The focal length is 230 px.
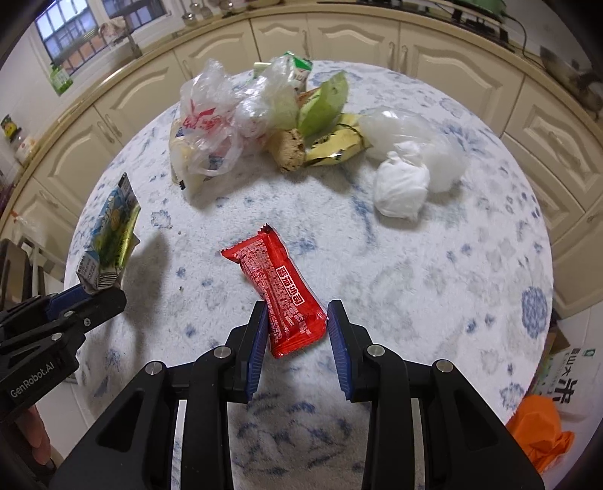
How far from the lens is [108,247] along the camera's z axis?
0.11 metres

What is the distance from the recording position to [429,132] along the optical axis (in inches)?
4.98

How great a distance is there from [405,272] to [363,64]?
0.35 m

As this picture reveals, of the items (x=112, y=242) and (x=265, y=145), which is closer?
(x=112, y=242)

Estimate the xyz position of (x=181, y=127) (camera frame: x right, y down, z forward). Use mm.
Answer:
(-85, -89, 141)

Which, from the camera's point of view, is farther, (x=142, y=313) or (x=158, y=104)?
(x=158, y=104)

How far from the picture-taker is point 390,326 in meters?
0.12

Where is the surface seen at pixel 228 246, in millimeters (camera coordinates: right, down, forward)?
(-47, -1, 158)

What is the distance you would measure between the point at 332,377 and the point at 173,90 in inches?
48.86

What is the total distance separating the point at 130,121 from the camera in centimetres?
76.0

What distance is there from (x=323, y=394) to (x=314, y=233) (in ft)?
0.32

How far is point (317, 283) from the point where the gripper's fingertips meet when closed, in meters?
0.02

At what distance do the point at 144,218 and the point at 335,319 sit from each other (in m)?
0.19

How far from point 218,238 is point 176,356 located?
8.9 cm

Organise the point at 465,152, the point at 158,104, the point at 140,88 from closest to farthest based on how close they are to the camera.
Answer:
the point at 465,152, the point at 140,88, the point at 158,104

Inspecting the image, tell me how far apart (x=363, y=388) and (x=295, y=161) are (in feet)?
0.48

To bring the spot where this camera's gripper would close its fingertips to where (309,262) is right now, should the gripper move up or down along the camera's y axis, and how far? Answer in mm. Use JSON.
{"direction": "up", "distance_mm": 28}

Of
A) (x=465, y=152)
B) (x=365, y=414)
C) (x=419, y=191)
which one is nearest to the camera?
(x=365, y=414)

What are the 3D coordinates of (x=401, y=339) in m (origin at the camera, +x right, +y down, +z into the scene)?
(0.059, 0.051, 0.113)

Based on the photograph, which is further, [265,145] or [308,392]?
[265,145]

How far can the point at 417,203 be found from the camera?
0.416ft

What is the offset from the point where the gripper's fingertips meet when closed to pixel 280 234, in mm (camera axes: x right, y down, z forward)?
(-12, -45, 27)

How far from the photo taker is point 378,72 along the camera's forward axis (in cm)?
26.1

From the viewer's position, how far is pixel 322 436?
0.308ft

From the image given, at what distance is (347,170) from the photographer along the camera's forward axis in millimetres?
174

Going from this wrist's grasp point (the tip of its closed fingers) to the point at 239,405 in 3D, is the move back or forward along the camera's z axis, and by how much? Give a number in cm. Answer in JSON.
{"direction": "back", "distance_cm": 2.1}

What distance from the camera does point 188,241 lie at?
16.6cm
